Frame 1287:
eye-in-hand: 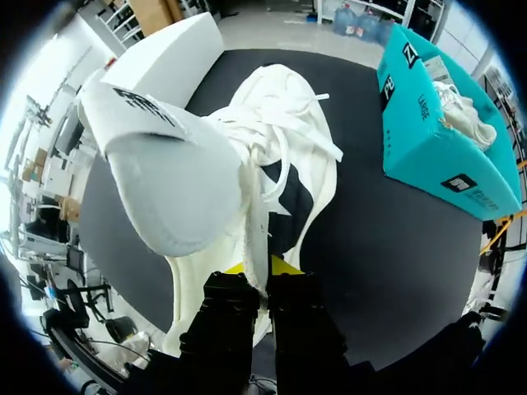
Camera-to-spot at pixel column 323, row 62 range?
30.3 cm
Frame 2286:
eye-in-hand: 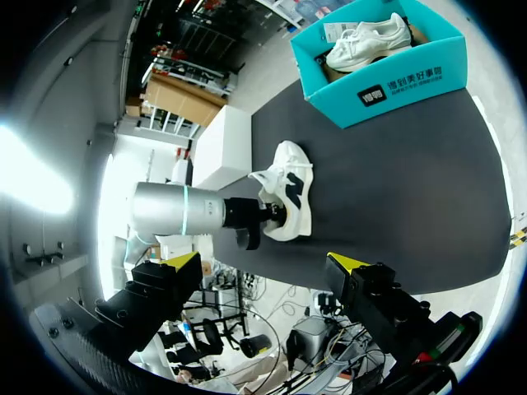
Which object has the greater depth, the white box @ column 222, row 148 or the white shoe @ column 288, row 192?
The white box
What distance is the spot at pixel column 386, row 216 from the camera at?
29.9 cm
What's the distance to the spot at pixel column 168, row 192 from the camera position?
28.0 cm
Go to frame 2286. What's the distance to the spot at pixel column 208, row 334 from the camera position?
168.5 cm
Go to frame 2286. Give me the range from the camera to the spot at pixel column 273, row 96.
201.8 cm
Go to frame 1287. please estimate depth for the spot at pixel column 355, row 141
25.1 cm
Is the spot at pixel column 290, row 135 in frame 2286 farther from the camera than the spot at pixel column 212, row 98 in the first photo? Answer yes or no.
Yes
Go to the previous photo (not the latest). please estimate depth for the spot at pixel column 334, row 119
26.6 cm
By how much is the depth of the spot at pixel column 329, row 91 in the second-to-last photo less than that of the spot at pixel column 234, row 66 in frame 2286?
301.5 cm
